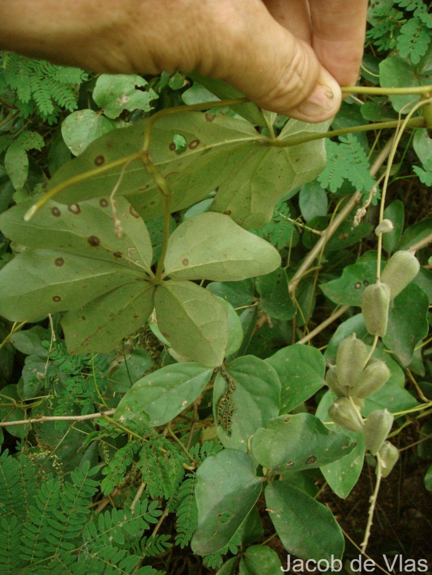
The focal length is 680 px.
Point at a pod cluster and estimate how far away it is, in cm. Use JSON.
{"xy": [354, 394], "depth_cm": 26.2}
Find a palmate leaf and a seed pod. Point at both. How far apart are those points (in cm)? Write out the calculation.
Palmate leaf: at (201, 165), depth: about 22.6 cm
Seed pod: at (376, 307), depth: about 24.6 cm
Gap across the image: about 7.9 cm
Depth gap = 24.6 - 22.6 = 2.0 cm
Total distance = sqrt(gap across the image^2 + depth gap^2) = sqrt(7.9^2 + 2.0^2) = 8.1 cm
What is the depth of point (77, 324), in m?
0.236
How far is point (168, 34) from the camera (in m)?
0.194
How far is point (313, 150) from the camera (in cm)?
24.4
